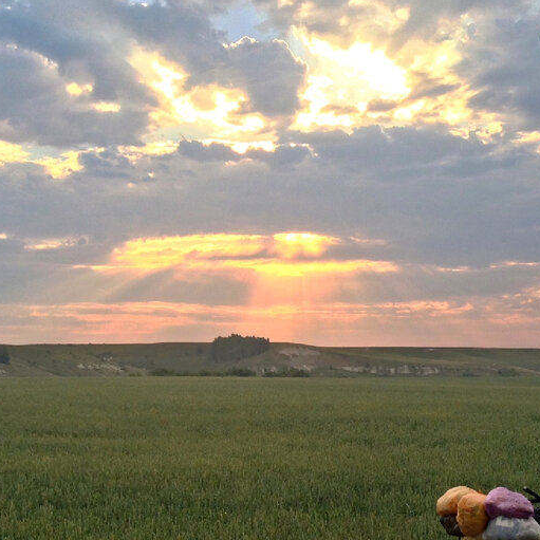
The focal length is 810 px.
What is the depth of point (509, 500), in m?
6.203
